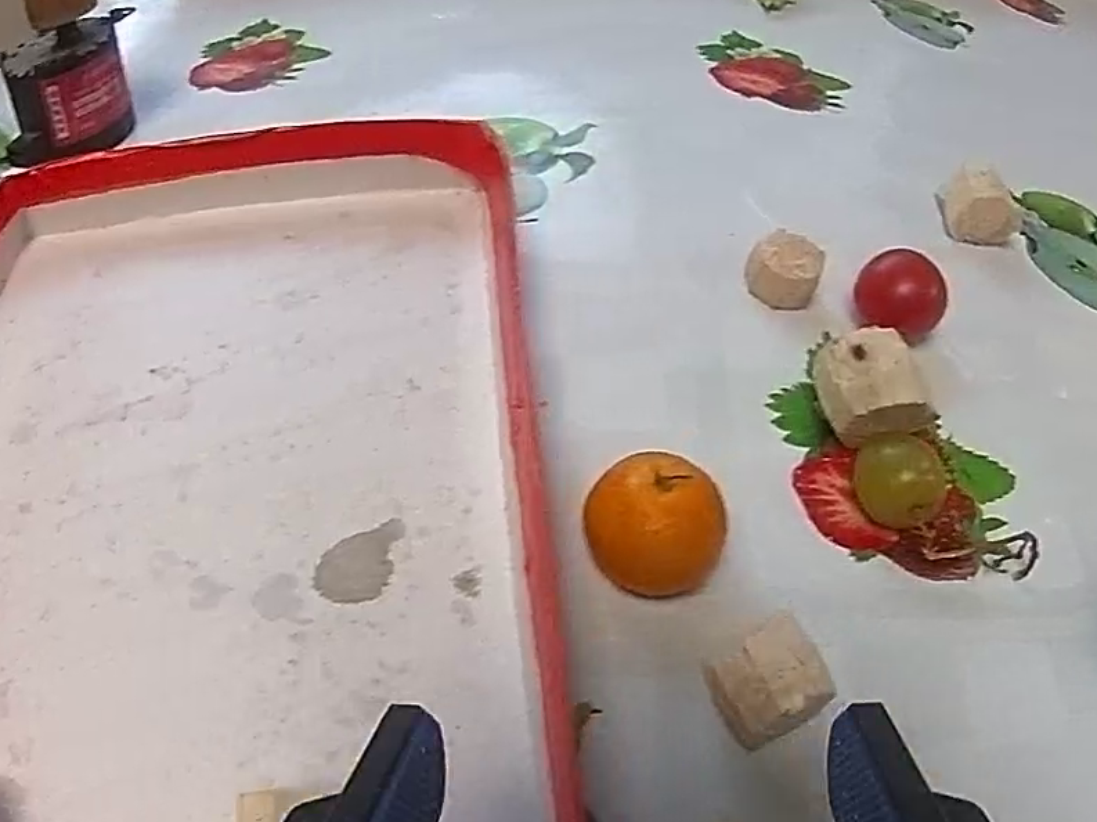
Not the length, the width: how wide is the orange at (x=657, y=523) (cm)?
3.4 cm

From where this photo was taken, how far away is the green fruit at (x=902, y=479) (cm)?
22.4 cm

